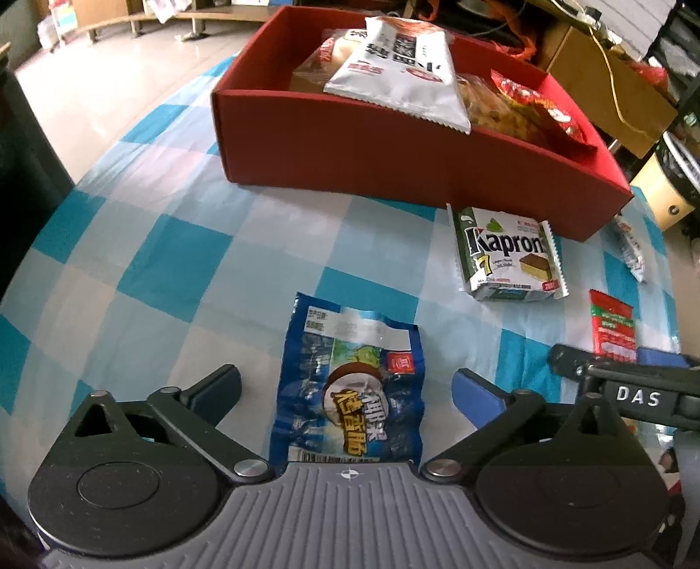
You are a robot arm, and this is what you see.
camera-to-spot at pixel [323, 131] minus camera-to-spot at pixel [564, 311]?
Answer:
-40 millimeters
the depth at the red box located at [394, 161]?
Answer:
170 millimeters
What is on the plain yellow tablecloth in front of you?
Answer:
The tablecloth is blue and white checked
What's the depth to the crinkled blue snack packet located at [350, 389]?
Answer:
141 millimeters
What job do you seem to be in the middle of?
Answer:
Picking up packaged snacks
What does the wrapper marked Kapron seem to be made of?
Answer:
It seems to be made of thin, flexible plastic.
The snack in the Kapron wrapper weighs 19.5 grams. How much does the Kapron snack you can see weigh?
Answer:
The Kapron snack weighs 19.5 grams.
